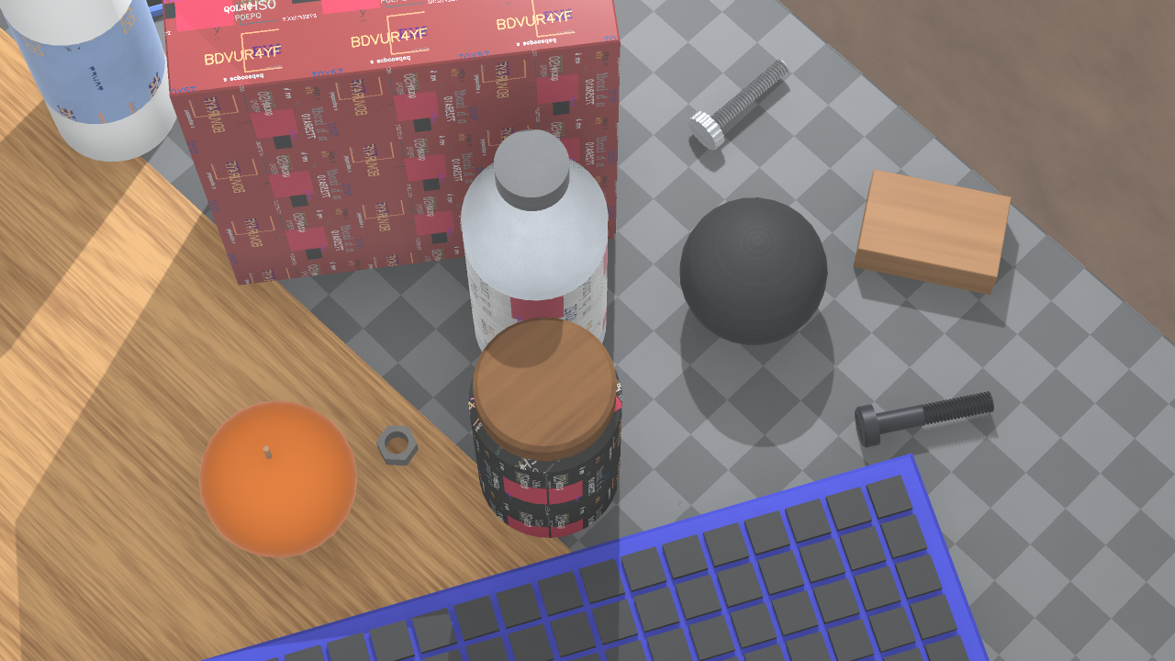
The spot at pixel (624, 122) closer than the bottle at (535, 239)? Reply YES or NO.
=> NO
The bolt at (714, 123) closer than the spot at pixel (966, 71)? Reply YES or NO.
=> YES
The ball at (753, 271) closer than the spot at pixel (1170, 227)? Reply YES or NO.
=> YES
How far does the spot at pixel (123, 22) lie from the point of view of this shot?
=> Estimated at 101.1 centimetres.
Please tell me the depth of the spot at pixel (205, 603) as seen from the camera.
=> About 102.9 centimetres.
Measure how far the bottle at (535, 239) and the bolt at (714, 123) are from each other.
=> Roughly 18.4 centimetres in a straight line.
